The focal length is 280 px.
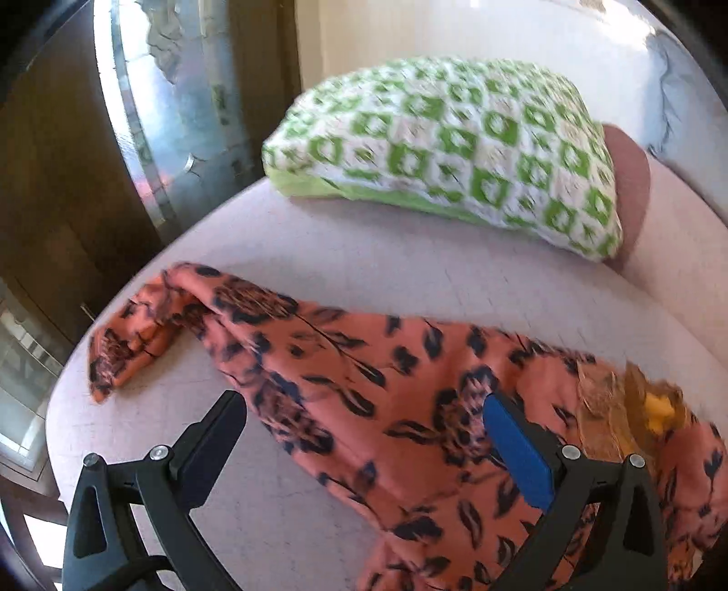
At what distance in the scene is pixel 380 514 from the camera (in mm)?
142

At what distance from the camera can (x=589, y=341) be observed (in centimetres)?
23.0

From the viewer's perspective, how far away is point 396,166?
275mm

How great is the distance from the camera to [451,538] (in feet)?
0.411

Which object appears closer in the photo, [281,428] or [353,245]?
[281,428]

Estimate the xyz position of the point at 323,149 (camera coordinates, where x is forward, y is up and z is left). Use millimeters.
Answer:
(284, 189, 46)

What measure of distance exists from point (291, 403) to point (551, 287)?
0.304 m

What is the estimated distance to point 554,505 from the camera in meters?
0.044

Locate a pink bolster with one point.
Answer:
(632, 181)

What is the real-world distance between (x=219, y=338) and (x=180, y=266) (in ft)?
0.325

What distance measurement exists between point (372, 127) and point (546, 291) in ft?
0.891

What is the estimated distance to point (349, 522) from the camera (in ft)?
0.484

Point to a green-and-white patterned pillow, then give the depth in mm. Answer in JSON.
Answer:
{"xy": [455, 145], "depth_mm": 250}

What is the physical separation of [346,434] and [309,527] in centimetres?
7.6

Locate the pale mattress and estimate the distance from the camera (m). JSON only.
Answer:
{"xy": [364, 254], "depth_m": 0.305}

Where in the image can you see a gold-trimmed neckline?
(637, 400)

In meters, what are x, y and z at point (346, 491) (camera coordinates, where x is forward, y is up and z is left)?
(0.154, -0.117, 0.011)

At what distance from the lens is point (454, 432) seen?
17.2cm

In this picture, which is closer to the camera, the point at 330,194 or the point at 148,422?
the point at 148,422

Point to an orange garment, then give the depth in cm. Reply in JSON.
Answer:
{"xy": [387, 377], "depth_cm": 19.1}

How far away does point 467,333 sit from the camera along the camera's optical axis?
222mm

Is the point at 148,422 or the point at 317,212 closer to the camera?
the point at 148,422
